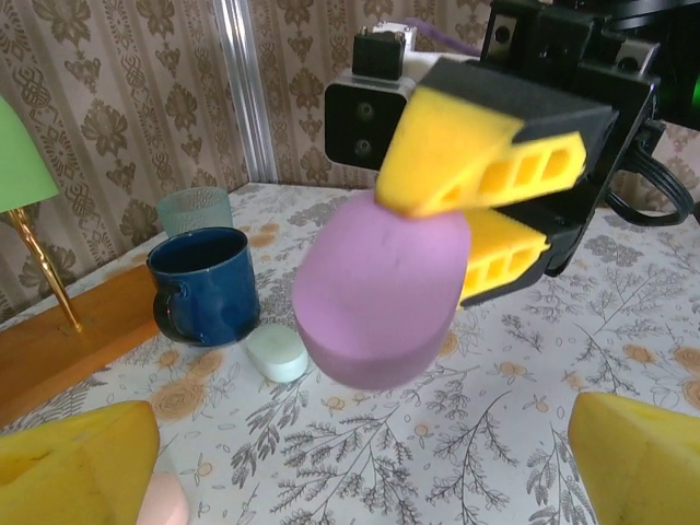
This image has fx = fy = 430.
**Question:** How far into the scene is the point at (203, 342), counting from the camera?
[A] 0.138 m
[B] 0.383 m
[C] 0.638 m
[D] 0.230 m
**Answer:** B

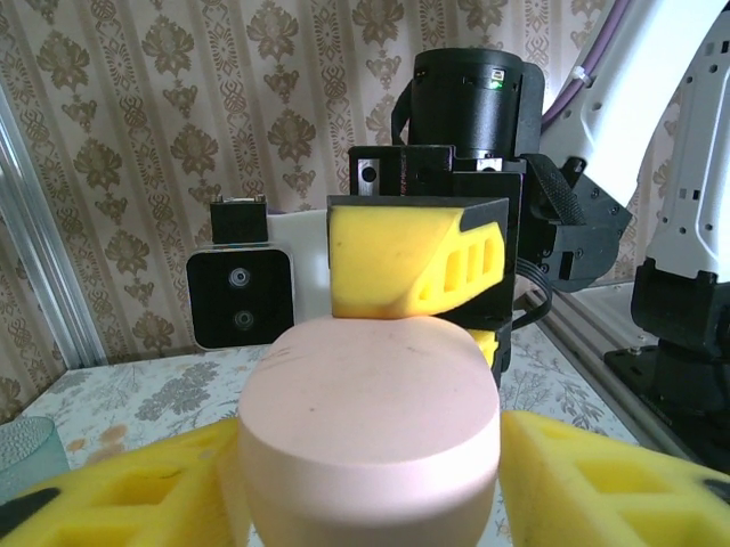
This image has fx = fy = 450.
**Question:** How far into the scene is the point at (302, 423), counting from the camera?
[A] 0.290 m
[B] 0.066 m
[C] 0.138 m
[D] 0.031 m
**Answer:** B

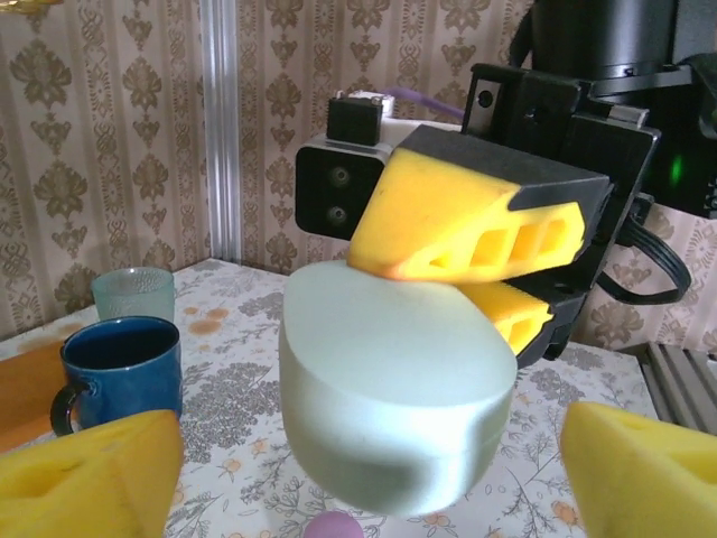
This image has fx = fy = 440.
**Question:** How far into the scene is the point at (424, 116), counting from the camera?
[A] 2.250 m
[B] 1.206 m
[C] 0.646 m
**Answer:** C

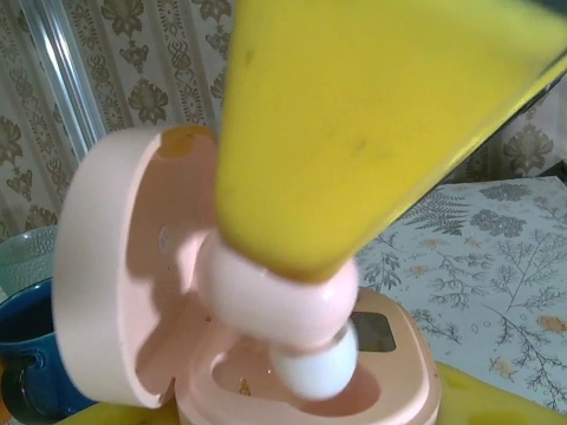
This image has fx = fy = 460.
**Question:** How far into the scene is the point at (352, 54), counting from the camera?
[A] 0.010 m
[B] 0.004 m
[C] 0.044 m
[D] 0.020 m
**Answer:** C

